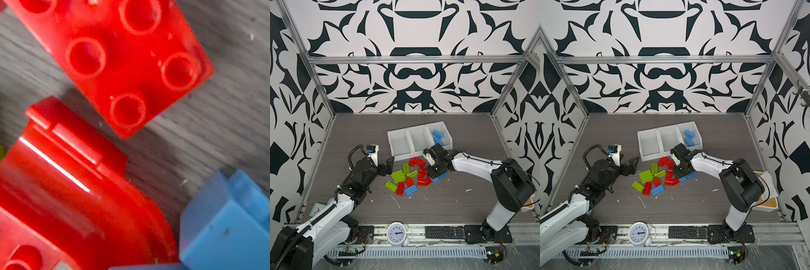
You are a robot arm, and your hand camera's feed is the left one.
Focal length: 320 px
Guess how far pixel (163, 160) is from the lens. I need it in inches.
4.2 inches
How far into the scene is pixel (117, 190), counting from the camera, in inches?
3.8 inches
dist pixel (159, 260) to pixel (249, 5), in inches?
3.1 inches
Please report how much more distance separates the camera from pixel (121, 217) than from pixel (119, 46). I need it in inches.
0.9 inches
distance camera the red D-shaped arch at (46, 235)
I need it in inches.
3.9 inches
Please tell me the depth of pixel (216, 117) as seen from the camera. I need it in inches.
4.0 inches
